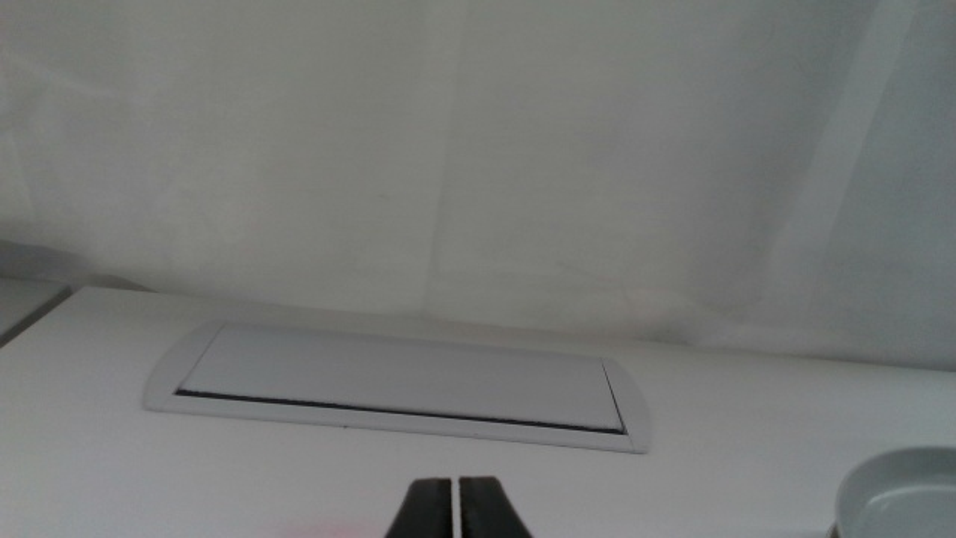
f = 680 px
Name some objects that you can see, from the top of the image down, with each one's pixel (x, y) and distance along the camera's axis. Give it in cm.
1. translucent plastic sheet: [774, 175], 53.8 cm
2. gray cable flap cover: [230, 369], 48.2 cm
3. gray bowl: [908, 493], 43.6 cm

